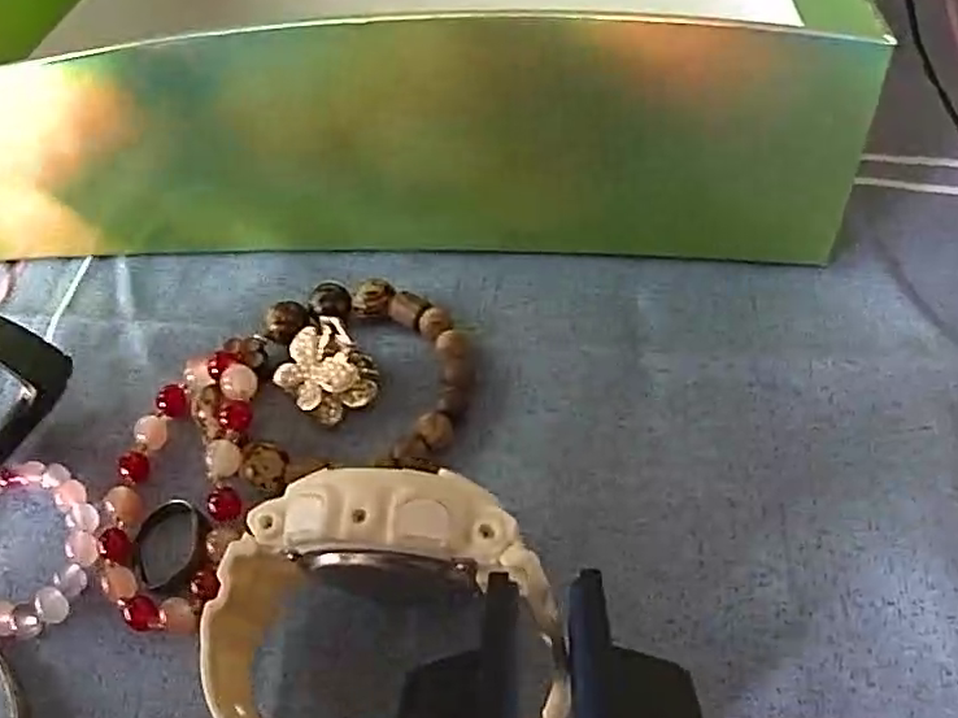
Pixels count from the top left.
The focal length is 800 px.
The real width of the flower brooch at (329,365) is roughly 2 cm.
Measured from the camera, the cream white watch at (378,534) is 12 cm away.
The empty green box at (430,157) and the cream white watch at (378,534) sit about 10 cm from each other.
